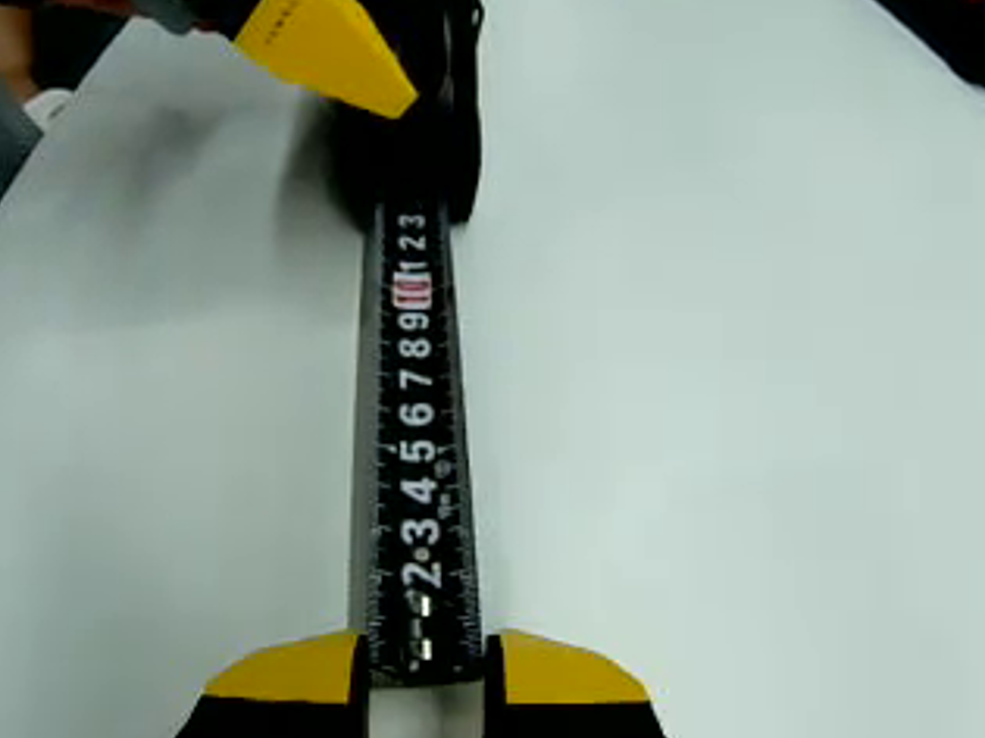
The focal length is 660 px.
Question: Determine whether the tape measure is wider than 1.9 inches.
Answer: no

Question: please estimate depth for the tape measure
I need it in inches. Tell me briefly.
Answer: Depth: 4.7 inches.

